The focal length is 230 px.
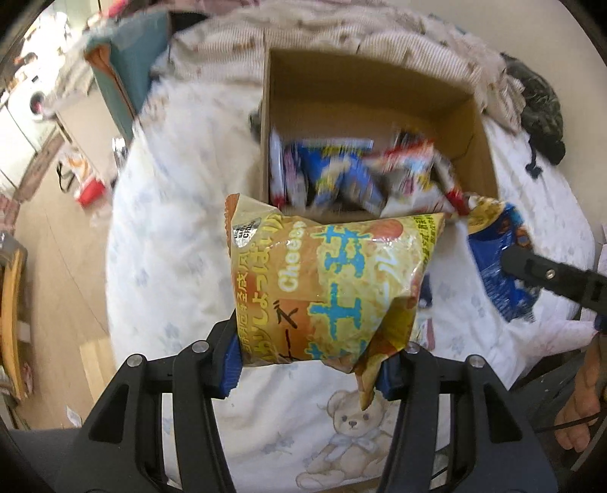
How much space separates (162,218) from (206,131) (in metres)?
0.17

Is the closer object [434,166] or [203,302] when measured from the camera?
[203,302]

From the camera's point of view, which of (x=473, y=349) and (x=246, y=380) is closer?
(x=246, y=380)

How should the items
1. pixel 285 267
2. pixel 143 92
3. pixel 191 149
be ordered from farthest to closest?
pixel 143 92 > pixel 191 149 > pixel 285 267

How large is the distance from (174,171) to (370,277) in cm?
32.1

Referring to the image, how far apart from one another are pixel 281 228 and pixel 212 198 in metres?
0.23

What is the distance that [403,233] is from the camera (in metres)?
0.07

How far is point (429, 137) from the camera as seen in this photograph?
0.31 m

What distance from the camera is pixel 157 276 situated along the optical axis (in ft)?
0.73

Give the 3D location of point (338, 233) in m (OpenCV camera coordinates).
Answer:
(0.011, -0.003, 0.078)

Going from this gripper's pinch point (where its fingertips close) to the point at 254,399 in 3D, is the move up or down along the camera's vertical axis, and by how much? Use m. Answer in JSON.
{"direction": "down", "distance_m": 0.113}

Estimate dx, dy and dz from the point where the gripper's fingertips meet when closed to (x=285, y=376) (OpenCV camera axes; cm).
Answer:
(-1.9, 9.1, 6.6)

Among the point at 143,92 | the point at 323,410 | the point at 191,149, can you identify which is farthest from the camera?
the point at 143,92

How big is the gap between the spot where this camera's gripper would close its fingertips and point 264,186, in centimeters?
10.1

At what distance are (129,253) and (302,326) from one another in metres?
0.27

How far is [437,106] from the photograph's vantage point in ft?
0.88

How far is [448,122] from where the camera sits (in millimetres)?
283

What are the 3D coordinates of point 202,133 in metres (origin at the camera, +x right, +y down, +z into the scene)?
(-0.170, -0.181, 0.329)

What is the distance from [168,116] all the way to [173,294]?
351 millimetres

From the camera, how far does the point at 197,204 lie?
0.27m

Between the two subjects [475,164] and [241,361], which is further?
[475,164]

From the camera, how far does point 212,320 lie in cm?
21.2

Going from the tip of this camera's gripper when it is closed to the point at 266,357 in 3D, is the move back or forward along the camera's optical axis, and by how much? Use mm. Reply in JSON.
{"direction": "back", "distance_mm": 49}

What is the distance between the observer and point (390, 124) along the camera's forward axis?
29.6cm

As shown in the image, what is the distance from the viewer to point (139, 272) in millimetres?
224

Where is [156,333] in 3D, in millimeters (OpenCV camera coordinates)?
(-156, 96, 197)
